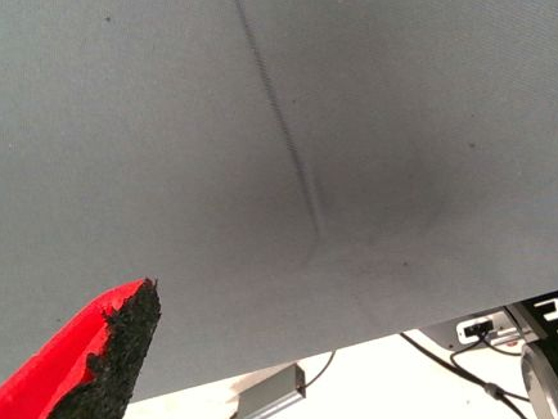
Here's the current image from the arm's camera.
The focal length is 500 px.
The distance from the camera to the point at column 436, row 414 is 1.580 meters.
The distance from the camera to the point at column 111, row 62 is 0.182 meters.
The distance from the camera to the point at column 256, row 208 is 0.211 meters.
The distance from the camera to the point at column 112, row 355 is 0.082 meters.
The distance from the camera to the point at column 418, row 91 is 0.185 meters.
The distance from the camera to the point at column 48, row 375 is 0.073 meters.
